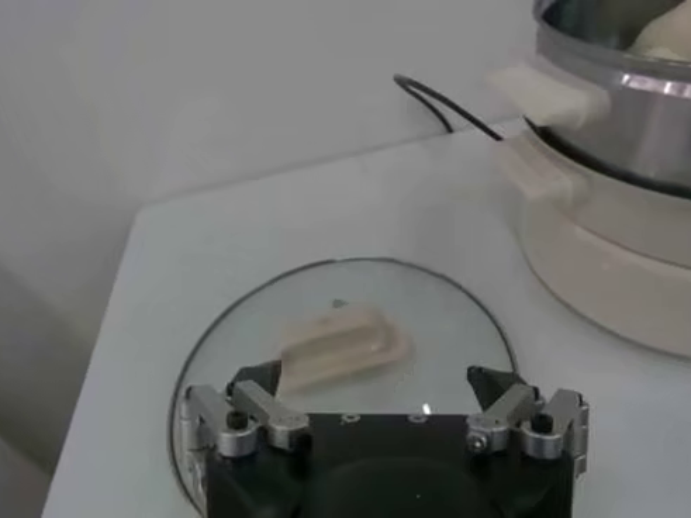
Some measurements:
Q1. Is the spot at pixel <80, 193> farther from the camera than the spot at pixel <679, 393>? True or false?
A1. true

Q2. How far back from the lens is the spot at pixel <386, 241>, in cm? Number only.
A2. 51

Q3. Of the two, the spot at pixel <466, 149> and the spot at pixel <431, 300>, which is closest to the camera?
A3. spot at pixel <431, 300>

